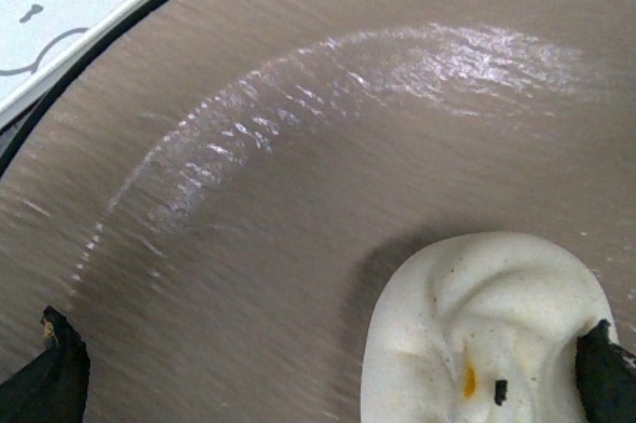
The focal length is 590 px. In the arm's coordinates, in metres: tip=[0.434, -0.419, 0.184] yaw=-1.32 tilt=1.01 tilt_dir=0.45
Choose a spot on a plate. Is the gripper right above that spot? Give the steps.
Plate: pixel (389, 80)
Going straight down, the gripper lands at: (356, 393)
Offset right in the picture ≈ 0.015 m
Offset up in the picture ≈ 0.077 m
Picture right, in the arm's axes = (cos(yaw), sin(yaw)) = (cos(-1.32), sin(-1.32)) = (0.248, -0.969)
Picture up, in the arm's axes = (-sin(yaw), cos(yaw)) = (0.969, 0.248)
Move = offset right · picture right + offset up · picture up = 0.015 · (0.248, -0.969) + 0.077 · (0.969, 0.248) = (0.078, 0.005) m
New position = tip + move = (0.434, -0.419) + (0.078, 0.005) = (0.512, -0.414) m
Distance to move = √(0.078² + 0.005²) = 0.078 m
Lined up (within 0.02 m)? 0.078 ≥ 0.02, so no
